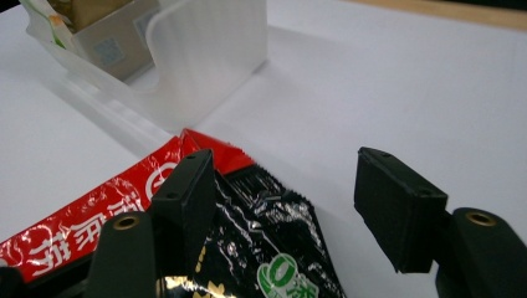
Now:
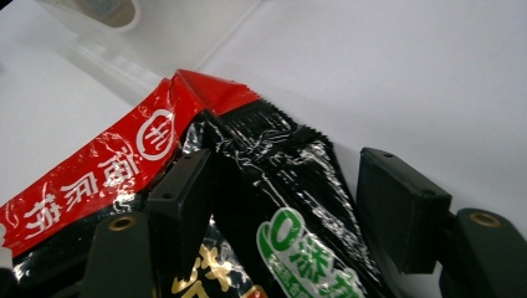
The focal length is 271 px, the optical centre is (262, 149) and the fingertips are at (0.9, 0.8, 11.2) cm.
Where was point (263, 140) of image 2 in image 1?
[260, 199]
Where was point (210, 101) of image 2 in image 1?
[215, 161]
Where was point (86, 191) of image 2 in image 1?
[97, 232]
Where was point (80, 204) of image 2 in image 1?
[92, 243]
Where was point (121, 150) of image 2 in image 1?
[130, 195]
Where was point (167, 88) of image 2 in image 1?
[177, 146]
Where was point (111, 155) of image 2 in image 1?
[120, 199]
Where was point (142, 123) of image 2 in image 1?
[151, 173]
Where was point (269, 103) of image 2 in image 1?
[262, 168]
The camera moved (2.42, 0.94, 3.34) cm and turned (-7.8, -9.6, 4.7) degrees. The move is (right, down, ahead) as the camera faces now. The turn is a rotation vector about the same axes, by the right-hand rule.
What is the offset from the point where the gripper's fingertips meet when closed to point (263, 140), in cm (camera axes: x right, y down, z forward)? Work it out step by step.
Match in image 1: (260, 199)
Lens distortion: small
Corrected for the turn = (260, 199) rotated by (7.8, 9.6, -4.7) degrees = (308, 160)
Disparity in x = 308 - 263 = 45 px
Pixels from centre = 308 - 262 = 46 px
Depth = (focal length * move right - pixels from centre * move ahead) / disparity = (271 * 2.42 - 46 * 3.34) / 45 = (655.82 - 153.64) / 45 = 502.18 / 45 = 11.2 cm
Right of the camera = (x - centre x) * depth / focal length = (263 - 262) * 11.2 / 271 = 0.0 cm
Down from the camera = (y - centre y) * depth / focal length = (140 - 149) * 11.2 / 271 = -0.4 cm
From the fingertips = (right, down, depth) - fingertips = (0.0, -0.4, 11.2) - (0.9, 0.8, 11.2) = (-0.9, -1.2, 0.0) cm
Between the fingers? maybe
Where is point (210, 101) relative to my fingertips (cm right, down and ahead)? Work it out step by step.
Match in image 1: (215, 161)
Lens distortion: small
Corrected for the turn = (215, 161) rotated by (7.8, 9.6, -4.7) degrees = (260, 126)
Disparity in x = 260 - 210 = 50 px
Pixels from centre = 260 - 262 = -2 px
Depth = (focal length * move right - pixels from centre * move ahead) / disparity = (271 * 2.42 - (-2) * 3.34) / 50 = (655.82 - (-6.68)) / 50 = 662.5 / 50 = 13.2 cm
Right of the camera = (x - centre x) * depth / focal length = (210 - 262) * 13.2 / 271 = -2.5 cm
Down from the camera = (y - centre y) * depth / focal length = (101 - 149) * 13.2 / 271 = -2.3 cm
From the fingertips = (right, down, depth) - fingertips = (-2.5, -2.3, 13.2) - (0.9, 0.8, 11.2) = (-3.4, -3.1, 2.0) cm
Between the fingers? no
